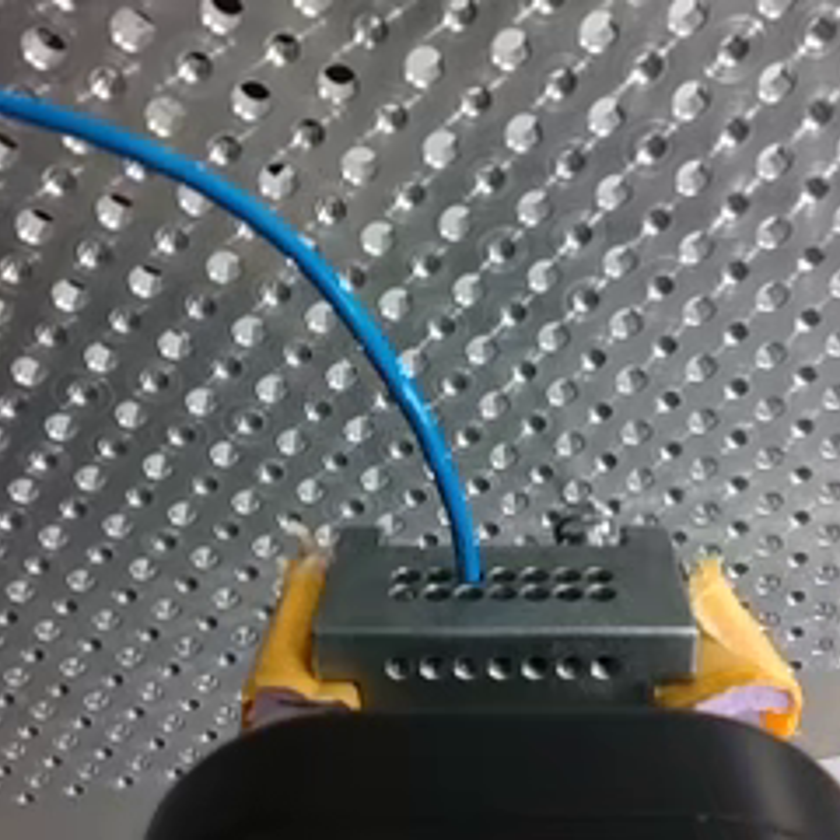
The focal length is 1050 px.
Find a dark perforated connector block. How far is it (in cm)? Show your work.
Pixel: (568, 635)
Edges: (316, 619), (691, 619)
Span in the image = 691 - 316 = 375 px
True span: about 4.0 cm
Depth = focal length * true span / span in the image = 1050 * 4.0 / 375 = 11.2 cm
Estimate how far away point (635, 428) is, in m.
0.320
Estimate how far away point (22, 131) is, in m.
0.242
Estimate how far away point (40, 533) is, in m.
0.324
